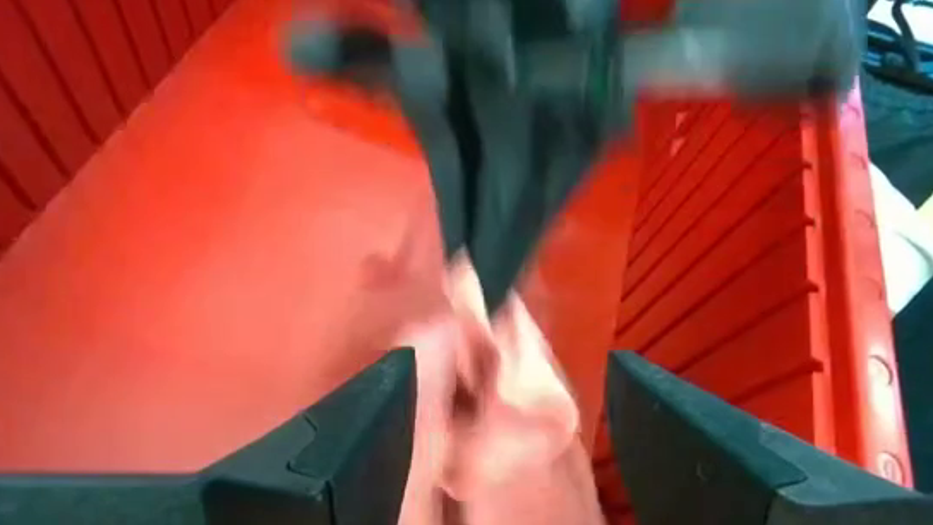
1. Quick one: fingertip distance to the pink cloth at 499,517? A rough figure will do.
Around 156 millimeters
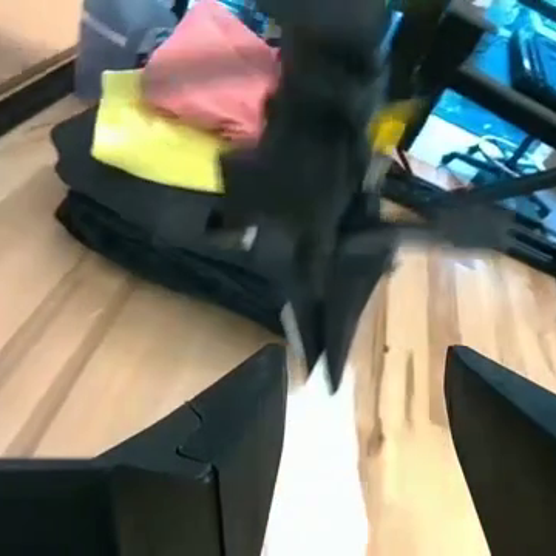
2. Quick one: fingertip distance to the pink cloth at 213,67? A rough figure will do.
Around 342 millimeters
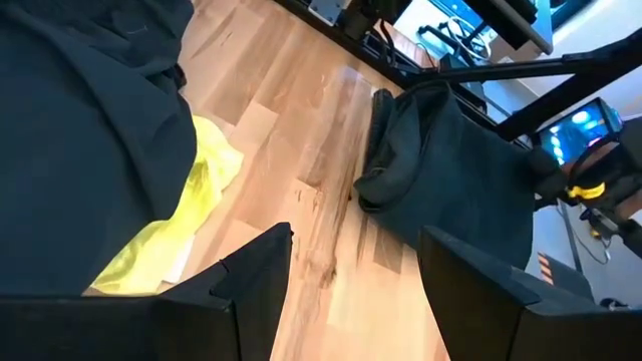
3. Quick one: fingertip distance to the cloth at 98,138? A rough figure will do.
Around 188 millimeters
